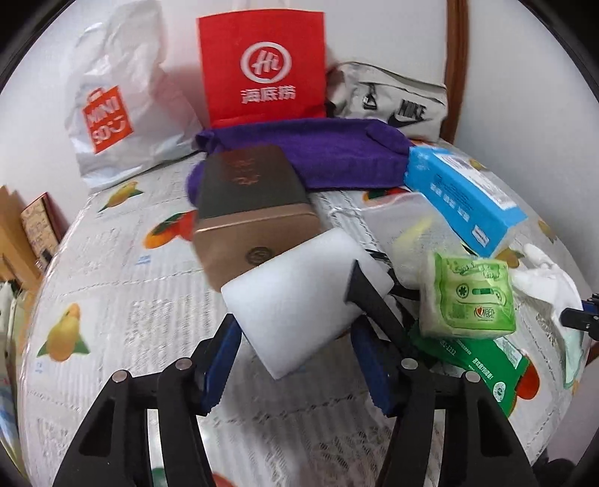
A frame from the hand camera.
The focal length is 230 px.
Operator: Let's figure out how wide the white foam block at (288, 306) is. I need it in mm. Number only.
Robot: 49
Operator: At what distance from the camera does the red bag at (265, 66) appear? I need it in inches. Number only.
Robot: 11.7
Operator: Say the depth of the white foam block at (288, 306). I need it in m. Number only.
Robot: 0.102
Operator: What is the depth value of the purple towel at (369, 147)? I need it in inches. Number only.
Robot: 14.2
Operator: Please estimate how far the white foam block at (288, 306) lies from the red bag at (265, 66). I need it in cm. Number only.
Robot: 41.3
